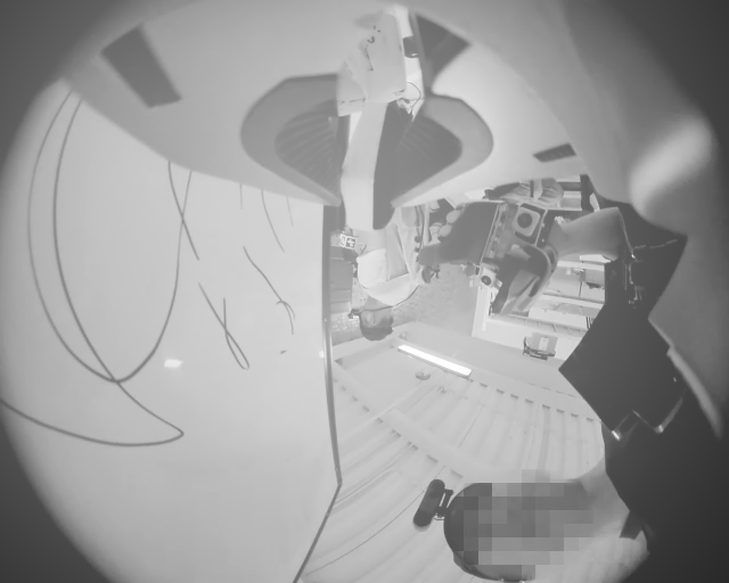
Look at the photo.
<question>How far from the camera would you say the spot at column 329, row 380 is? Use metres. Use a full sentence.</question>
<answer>The camera sees the spot at column 329, row 380 at a depth of 0.24 m.</answer>
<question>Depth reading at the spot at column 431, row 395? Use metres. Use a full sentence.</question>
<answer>From the viewpoint of this photo, the spot at column 431, row 395 is 2.15 m away.</answer>
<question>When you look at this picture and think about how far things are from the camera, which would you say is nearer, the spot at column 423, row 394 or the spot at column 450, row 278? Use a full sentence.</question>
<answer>Comparing how far the spot at column 423, row 394 and the spot at column 450, row 278 are from the camera, the nearer is the spot at column 423, row 394.</answer>
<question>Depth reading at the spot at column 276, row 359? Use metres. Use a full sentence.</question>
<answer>From the lens, the spot at column 276, row 359 is about 0.13 m away.</answer>
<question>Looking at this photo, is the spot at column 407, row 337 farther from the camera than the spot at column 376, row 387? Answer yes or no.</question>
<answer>yes</answer>
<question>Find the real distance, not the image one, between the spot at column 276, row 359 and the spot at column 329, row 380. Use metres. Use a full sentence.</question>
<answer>The real-world distance between the spot at column 276, row 359 and the spot at column 329, row 380 is approximately 0.13 m.</answer>
